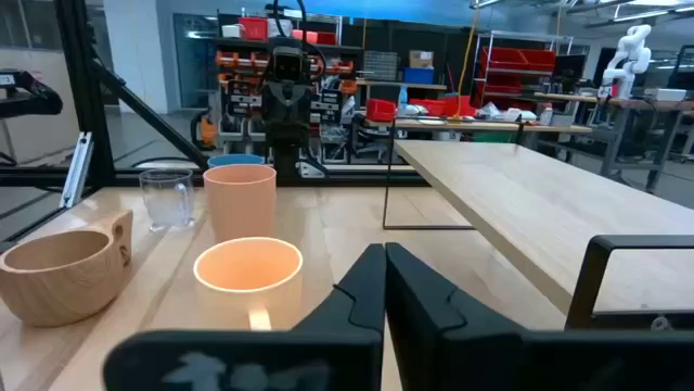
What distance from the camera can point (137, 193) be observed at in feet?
2.17

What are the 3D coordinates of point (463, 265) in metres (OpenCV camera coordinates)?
(0.156, 0.092, 0.475)

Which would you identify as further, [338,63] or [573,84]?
[573,84]

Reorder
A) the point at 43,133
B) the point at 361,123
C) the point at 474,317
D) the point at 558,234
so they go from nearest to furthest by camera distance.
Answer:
the point at 474,317, the point at 558,234, the point at 361,123, the point at 43,133

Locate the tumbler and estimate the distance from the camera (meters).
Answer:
(240, 200), 0.353 meters

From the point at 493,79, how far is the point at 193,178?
4.76 metres

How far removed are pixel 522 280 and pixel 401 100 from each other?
233.6cm

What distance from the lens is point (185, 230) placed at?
52.9 centimetres

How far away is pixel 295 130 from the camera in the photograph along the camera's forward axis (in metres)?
0.71

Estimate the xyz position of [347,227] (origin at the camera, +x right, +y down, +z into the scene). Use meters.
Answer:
(-0.002, 0.049, 0.569)

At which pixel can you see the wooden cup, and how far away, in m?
(65, 275), 0.309 m

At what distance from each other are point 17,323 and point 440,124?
2.37 m

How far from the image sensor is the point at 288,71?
1.932 feet

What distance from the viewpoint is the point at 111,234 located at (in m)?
0.37

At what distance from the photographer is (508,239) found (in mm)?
219

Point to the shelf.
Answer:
(530, 206)

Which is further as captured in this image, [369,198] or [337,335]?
[369,198]

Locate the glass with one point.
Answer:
[168, 200]

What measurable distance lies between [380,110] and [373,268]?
2.37 meters

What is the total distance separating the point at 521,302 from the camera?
40.2cm

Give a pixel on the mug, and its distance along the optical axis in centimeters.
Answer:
(248, 278), 32.2 centimeters

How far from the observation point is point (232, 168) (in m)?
0.40
